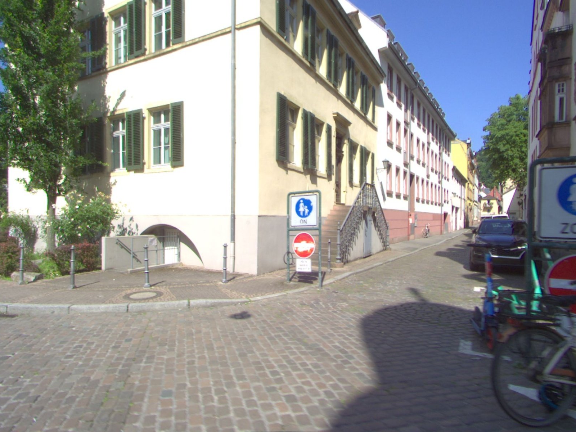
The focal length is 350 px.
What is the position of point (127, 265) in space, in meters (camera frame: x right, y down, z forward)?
(-4.86, 1.45, 10.61)

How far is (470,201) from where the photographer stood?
69.6 metres

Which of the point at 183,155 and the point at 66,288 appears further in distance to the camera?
the point at 183,155

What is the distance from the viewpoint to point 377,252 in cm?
1557

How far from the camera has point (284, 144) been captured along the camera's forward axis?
10273mm

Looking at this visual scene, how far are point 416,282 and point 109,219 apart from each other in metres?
8.92

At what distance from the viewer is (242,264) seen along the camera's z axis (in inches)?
372

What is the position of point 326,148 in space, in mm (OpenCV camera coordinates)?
(1434, -2444, 13310)

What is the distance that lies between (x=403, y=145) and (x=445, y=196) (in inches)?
738

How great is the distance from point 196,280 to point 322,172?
270 inches

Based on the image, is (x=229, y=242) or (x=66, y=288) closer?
(x=66, y=288)

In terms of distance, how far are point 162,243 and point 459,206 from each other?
48337 mm

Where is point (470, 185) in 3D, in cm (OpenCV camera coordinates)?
(3571, -578, 6959)

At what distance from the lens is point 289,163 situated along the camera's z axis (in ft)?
36.0

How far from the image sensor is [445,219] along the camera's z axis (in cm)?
4205

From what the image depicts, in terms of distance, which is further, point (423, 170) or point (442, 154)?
point (442, 154)

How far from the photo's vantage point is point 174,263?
10824 mm

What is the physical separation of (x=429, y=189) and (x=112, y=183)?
1090 inches

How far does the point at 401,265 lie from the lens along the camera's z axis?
12459 mm

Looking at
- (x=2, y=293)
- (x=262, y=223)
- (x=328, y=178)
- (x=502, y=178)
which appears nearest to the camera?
(x=2, y=293)

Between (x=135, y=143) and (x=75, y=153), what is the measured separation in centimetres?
362

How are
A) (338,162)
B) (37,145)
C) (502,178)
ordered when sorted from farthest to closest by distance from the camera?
1. (502,178)
2. (338,162)
3. (37,145)

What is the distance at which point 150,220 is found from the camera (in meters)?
11.2
